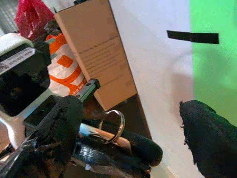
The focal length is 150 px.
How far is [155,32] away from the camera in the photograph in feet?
1.251

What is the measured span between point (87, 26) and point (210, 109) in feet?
1.688

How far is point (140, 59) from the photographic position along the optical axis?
52.7cm

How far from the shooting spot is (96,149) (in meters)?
0.102

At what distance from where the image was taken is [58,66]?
0.719 meters

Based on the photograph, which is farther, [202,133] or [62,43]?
[62,43]

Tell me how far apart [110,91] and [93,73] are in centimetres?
11.0

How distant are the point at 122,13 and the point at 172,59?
0.236 m

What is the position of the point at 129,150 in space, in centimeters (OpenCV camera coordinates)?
(0.8, 4.2, 9.8)

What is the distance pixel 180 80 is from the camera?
386 mm

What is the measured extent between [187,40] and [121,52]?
324mm

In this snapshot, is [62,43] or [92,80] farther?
[62,43]

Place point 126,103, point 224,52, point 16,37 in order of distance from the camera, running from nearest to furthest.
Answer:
point 16,37
point 224,52
point 126,103

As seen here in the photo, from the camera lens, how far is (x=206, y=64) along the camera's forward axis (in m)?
0.290

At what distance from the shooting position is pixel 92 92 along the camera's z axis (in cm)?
16.1

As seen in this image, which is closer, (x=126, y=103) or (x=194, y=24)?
(x=194, y=24)

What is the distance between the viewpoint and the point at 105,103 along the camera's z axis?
64.8cm

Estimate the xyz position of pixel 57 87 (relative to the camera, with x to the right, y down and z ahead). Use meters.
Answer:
(-0.305, 0.002, 0.749)

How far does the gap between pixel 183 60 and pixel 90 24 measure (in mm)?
343

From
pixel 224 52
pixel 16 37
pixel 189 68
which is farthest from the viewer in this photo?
pixel 189 68

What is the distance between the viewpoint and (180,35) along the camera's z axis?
0.313 m

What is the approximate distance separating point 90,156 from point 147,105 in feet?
1.975

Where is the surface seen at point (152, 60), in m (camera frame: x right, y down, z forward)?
(0.107, -0.082, 0.461)
